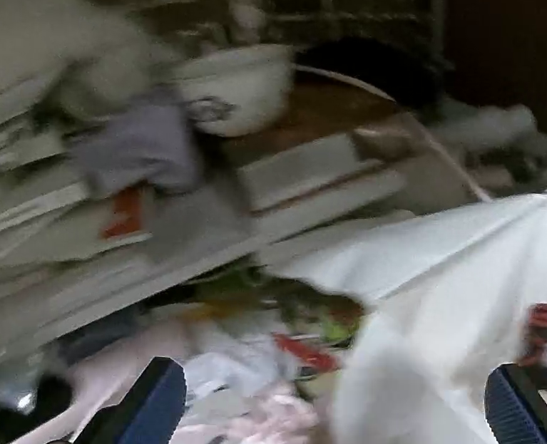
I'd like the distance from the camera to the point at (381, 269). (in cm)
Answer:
Roughly 20.2 cm.
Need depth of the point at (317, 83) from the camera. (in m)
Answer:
Roughly 0.445 m.
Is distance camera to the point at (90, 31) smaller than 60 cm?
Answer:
Yes.
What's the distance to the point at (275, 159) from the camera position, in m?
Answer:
Roughly 0.336 m.
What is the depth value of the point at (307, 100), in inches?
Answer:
Roughly 16.2 in.
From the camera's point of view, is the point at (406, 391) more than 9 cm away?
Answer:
Yes.
